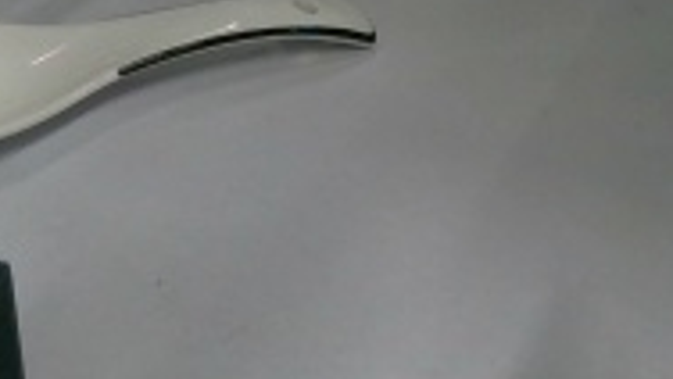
Which of these is closer to the viewer: pixel (x=531, y=237) or pixel (x=366, y=5)?

pixel (x=531, y=237)

For pixel (x=499, y=159) and pixel (x=170, y=366), which is farther from the camera?

pixel (x=499, y=159)

Distance, pixel (x=366, y=5) to pixel (x=531, y=237), in cm? No need to be exact. Digits only.

9

